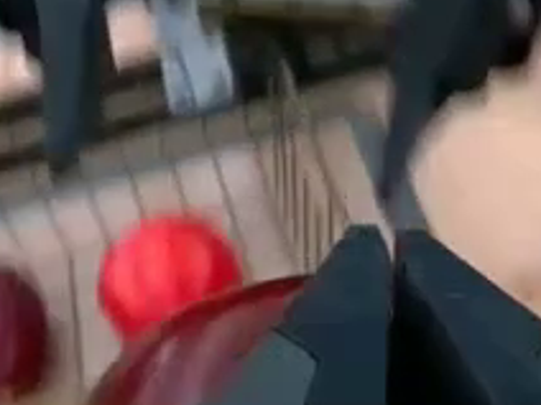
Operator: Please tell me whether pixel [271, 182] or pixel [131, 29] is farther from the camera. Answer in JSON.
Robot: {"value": "pixel [131, 29]"}
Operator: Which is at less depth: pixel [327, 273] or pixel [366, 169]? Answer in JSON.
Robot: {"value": "pixel [327, 273]"}
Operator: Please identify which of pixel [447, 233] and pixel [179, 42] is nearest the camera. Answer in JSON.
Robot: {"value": "pixel [447, 233]"}
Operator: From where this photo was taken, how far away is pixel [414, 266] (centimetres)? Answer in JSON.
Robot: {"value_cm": 9.4}
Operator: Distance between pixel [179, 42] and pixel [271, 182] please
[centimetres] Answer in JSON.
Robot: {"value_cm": 15.0}
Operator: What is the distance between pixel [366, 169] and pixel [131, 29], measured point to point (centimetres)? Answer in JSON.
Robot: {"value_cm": 25.0}
